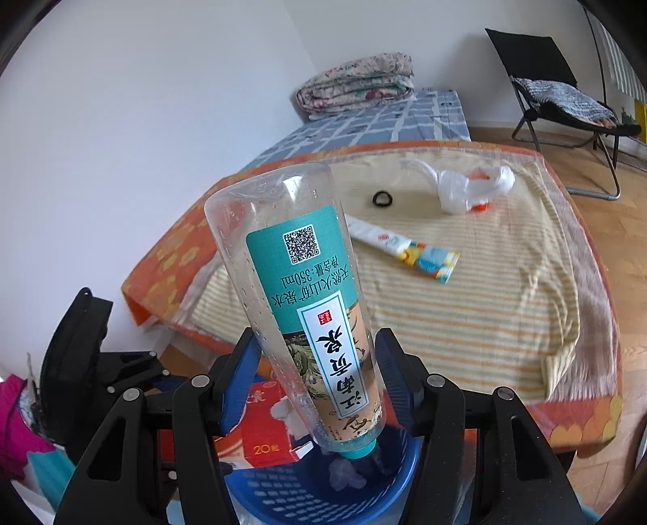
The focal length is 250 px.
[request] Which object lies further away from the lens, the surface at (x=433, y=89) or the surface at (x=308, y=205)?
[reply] The surface at (x=433, y=89)
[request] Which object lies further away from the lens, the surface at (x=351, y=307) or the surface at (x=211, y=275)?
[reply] The surface at (x=211, y=275)
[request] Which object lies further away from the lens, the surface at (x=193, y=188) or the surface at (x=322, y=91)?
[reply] The surface at (x=322, y=91)
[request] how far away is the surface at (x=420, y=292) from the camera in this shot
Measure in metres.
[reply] Roughly 0.252 metres
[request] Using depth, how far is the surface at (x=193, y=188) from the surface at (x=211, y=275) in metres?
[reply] Roughly 0.688 metres
